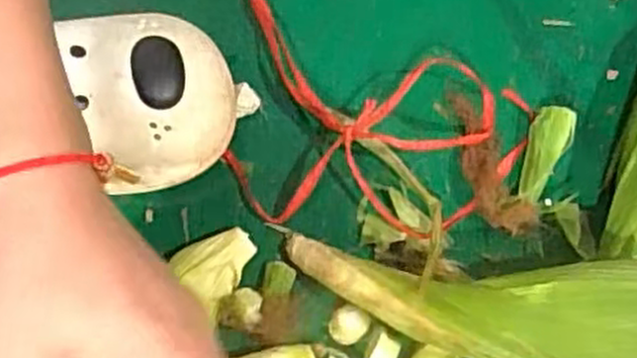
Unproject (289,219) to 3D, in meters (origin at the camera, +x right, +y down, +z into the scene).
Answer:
(-0.019, 0.026, 0.528)

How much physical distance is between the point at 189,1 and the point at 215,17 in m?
0.022

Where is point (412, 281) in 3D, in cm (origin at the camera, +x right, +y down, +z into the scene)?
(5.5, 5.8, 45.6)

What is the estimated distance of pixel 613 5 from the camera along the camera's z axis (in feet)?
1.792

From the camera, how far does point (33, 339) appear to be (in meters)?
0.255

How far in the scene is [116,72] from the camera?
456 mm

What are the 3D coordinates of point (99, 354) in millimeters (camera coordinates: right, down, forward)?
(-68, 54, 255)

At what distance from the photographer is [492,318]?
1.407ft

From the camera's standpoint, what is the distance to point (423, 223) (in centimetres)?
51.2

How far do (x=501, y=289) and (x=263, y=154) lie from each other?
19.4 cm

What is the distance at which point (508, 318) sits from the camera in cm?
42.6

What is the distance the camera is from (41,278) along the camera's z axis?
25.6cm

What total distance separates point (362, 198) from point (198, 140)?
0.378 feet

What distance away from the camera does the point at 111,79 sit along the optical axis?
1.491 feet

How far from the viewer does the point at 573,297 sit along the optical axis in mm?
425

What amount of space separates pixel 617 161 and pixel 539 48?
102 mm

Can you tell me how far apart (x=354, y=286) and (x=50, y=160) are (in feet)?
0.798
